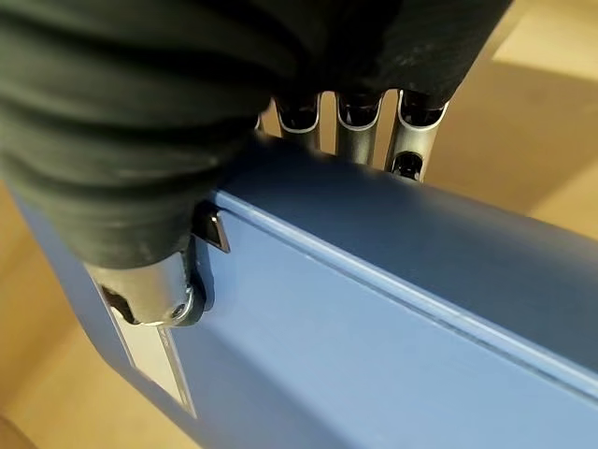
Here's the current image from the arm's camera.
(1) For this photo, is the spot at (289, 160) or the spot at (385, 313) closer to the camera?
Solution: spot at (385, 313)
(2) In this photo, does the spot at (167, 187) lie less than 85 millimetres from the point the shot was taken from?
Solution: yes
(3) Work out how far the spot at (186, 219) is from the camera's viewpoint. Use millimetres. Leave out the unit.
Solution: 81
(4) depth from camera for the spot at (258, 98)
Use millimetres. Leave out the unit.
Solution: 64
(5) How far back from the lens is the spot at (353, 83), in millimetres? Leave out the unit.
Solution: 79
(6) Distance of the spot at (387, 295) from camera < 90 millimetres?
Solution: yes
